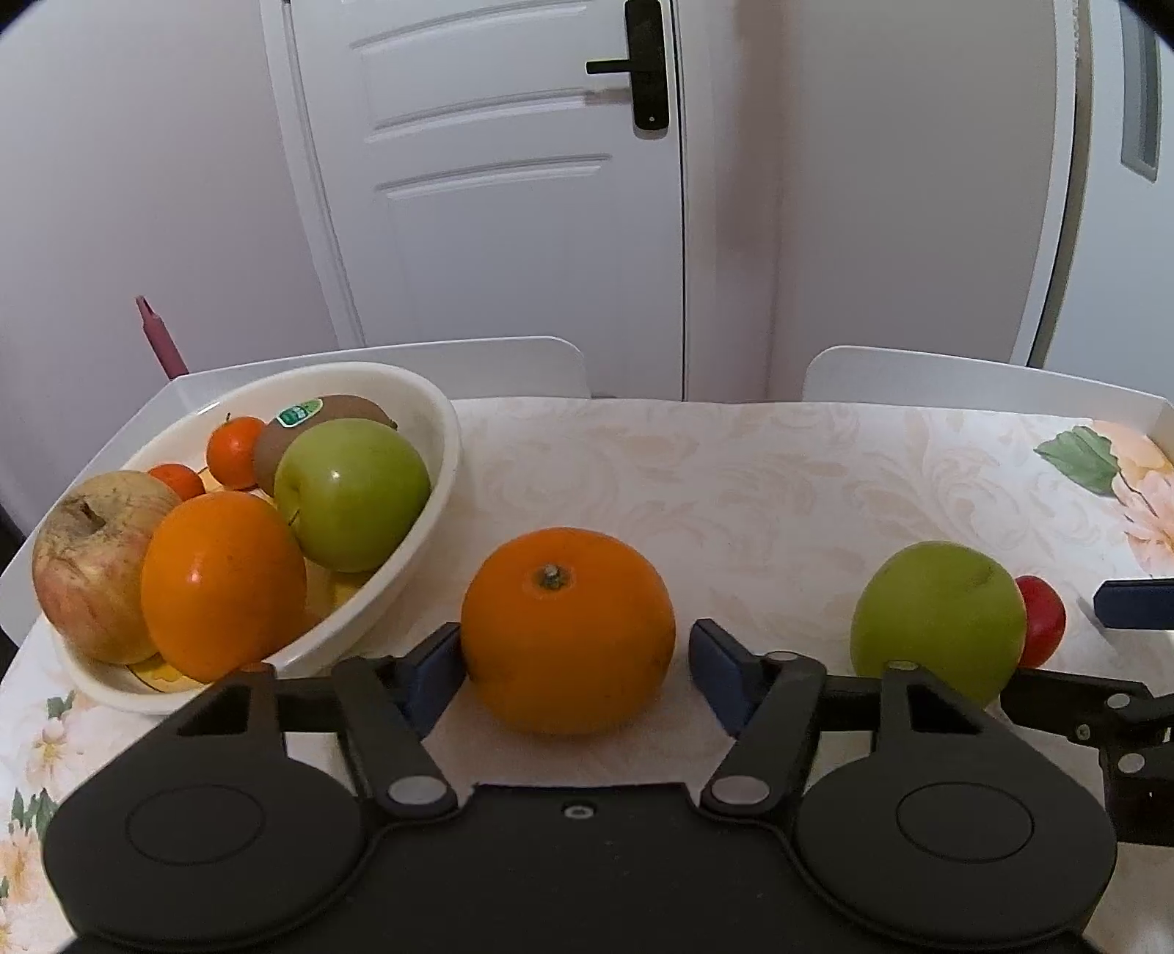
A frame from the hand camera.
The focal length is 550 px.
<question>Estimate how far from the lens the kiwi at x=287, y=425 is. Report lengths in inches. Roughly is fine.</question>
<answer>8 in</answer>
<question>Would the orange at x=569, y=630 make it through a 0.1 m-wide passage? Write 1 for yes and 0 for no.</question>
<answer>1</answer>
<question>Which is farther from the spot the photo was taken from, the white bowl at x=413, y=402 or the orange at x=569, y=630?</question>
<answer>the white bowl</answer>
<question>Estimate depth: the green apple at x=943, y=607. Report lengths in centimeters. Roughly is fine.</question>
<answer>11 cm</answer>
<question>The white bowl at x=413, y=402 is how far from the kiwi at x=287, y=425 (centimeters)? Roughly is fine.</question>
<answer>6 cm</answer>
